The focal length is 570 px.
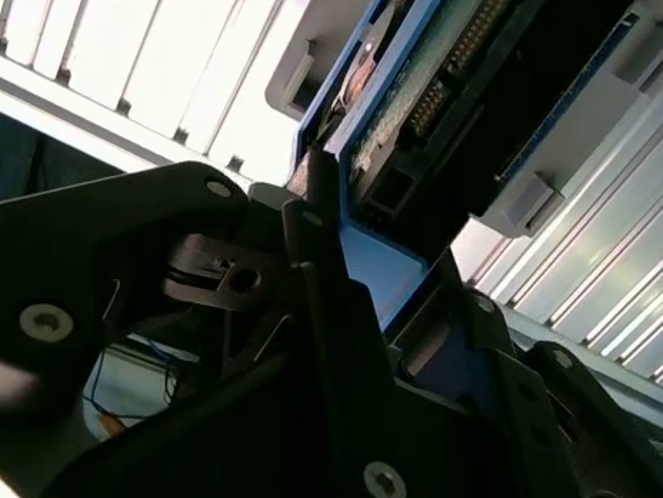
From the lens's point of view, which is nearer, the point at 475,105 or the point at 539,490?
the point at 539,490

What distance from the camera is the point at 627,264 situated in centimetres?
42.8

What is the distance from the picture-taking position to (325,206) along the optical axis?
0.127 metres

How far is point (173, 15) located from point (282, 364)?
308mm

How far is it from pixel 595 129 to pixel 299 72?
0.646 ft

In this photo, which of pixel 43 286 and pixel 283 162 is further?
pixel 283 162

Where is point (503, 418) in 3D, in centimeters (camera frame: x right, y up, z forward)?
(2.8, -2.7, 9.1)

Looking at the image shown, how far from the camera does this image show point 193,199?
0.106 meters

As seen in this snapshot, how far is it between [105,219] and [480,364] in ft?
0.234

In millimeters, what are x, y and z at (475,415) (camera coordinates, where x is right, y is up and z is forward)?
(24, -28, 95)

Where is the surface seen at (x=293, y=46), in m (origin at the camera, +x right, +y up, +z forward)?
(-0.023, 0.122, 0.342)

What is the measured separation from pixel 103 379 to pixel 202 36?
1.222 meters

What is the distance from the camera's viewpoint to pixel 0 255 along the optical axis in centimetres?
7.6

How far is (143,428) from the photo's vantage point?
0.068 metres

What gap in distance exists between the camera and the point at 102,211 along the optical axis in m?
0.093

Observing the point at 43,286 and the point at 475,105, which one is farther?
the point at 475,105

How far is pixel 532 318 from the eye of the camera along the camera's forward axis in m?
0.454

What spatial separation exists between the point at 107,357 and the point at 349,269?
1341mm

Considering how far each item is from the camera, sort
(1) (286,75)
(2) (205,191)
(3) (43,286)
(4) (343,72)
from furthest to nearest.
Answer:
(1) (286,75) → (4) (343,72) → (2) (205,191) → (3) (43,286)

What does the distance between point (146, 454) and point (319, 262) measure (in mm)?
49

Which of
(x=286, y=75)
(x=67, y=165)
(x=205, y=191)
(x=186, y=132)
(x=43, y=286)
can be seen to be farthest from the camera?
(x=67, y=165)

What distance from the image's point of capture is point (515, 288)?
438 mm

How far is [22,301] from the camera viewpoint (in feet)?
0.235
